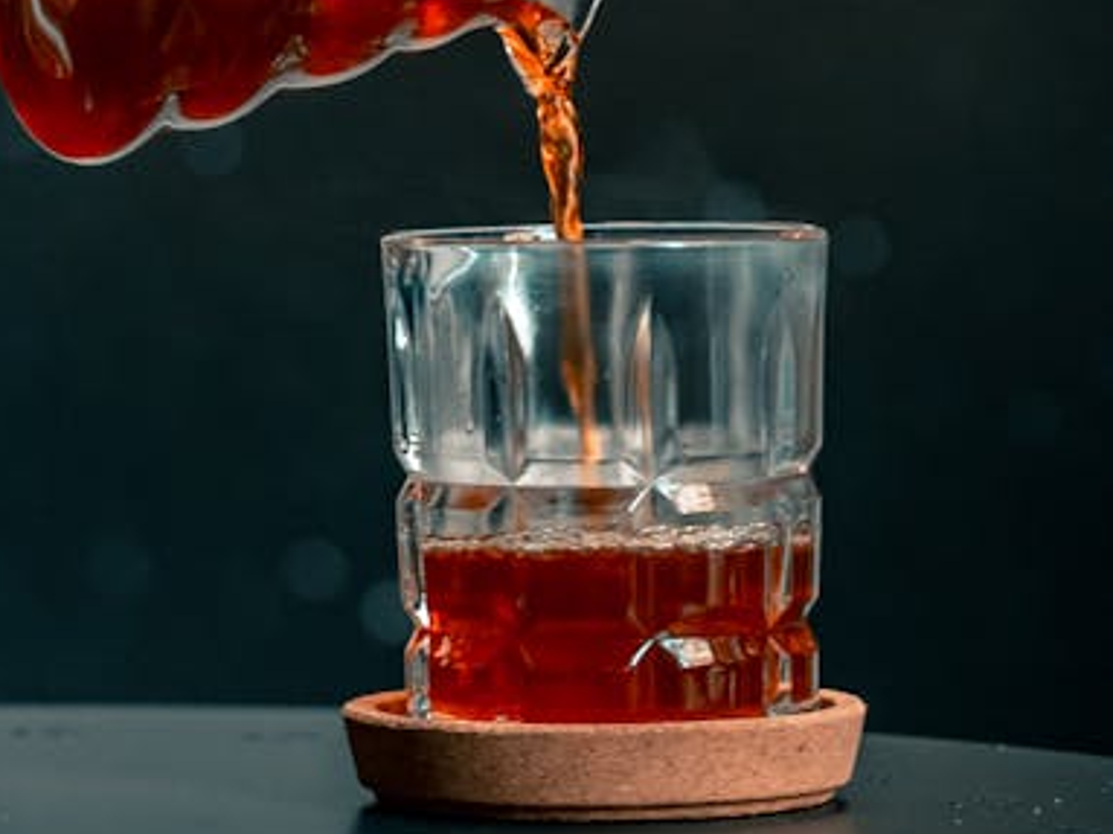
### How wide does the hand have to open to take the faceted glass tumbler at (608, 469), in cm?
7.7 cm

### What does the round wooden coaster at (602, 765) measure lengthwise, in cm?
9.1 cm

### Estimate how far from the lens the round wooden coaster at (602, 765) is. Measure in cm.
96.6 cm

